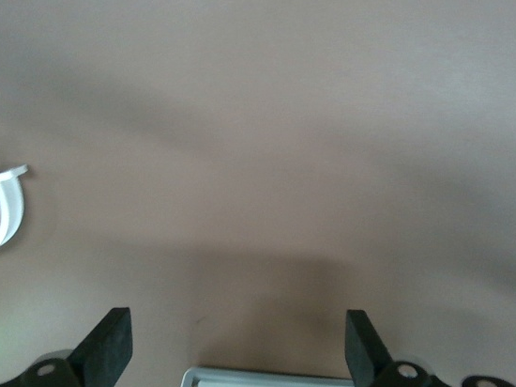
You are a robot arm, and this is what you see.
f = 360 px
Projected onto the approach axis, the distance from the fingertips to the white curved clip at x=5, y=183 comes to 0.221 meters.
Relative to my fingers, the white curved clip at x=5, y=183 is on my left.
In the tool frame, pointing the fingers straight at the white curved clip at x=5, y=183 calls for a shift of 0.260 meters left and 0.052 meters up.
